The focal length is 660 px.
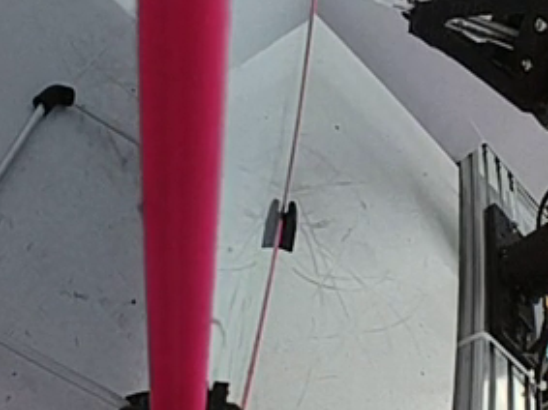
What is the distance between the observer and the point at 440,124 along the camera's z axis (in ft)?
2.46

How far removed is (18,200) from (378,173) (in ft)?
1.19

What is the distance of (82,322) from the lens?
0.941ft

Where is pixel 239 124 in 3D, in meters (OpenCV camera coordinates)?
(-0.025, -0.057, 0.464)

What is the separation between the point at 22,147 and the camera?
0.31 metres

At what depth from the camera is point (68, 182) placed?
12.72 inches

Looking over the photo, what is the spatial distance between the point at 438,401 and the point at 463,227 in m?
0.24

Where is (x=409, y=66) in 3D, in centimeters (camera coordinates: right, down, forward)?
(15.3, -15.0, 71.6)

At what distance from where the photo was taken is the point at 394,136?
65.5 centimetres

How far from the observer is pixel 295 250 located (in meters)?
0.43

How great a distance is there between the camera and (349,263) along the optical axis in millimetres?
474

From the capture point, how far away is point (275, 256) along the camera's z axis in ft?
1.36

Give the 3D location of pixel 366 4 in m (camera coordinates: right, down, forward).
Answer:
(0.104, -0.213, 0.685)

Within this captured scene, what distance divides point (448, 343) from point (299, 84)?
0.25 metres

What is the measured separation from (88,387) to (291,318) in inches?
6.00

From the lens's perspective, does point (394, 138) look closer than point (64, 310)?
No

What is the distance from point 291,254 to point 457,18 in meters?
0.19

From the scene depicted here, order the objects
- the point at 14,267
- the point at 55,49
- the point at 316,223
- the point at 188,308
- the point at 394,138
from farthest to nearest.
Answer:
the point at 394,138
the point at 316,223
the point at 55,49
the point at 14,267
the point at 188,308

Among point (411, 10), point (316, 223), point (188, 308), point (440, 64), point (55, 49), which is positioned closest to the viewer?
point (188, 308)

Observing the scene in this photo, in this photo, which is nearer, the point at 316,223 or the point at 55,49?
the point at 55,49

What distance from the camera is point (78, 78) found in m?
0.37

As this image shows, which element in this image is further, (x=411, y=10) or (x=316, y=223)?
(x=316, y=223)

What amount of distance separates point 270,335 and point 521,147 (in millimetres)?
501
